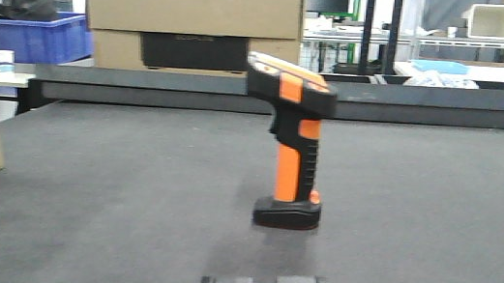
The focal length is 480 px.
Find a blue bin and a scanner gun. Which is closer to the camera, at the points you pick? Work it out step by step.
Blue bin: at (31, 37), depth ≈ 183.7 cm
Scanner gun: at (292, 140), depth ≈ 45.8 cm
Compare the depths: 45.8 < 183.7
Closer: scanner gun
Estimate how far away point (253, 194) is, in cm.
61.5
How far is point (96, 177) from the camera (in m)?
0.66
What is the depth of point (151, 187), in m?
0.63
